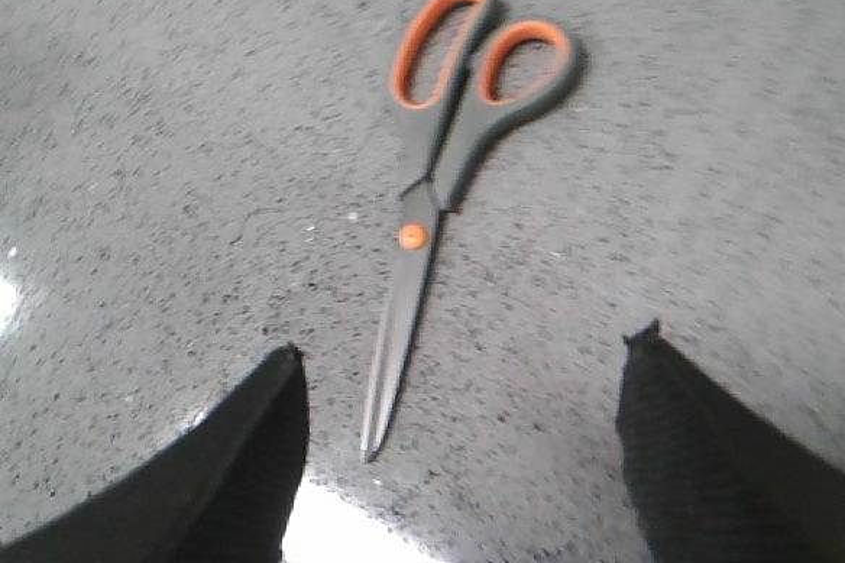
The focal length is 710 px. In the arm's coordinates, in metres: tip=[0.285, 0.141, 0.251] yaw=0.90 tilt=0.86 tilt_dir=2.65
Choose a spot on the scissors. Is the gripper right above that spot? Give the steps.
Scissors: at (449, 129)
Spot straight below the gripper: (556, 482)
Gap right in the image ≈ -0.031 m
Gap up in the image ≈ 0.134 m
Image right, in the arm's axes = (cos(yaw), sin(yaw)) = (cos(0.90), sin(0.90)) = (0.622, 0.783)
Image up, in the arm's axes = (-sin(yaw), cos(yaw)) = (-0.783, 0.622)
Move = gap right × image right + gap up × image up = -0.031 × (0.622, 0.783) + 0.134 × (-0.783, 0.622) = (-0.124, 0.059) m
Goal = tip + move = (0.285, 0.141) + (-0.124, 0.059) = (0.161, 0.200) m
Distance to move = √((-0.124)² + 0.059²) = 0.137 m
Lined up (within 0.02 m)? 0.137 ≥ 0.02, so no
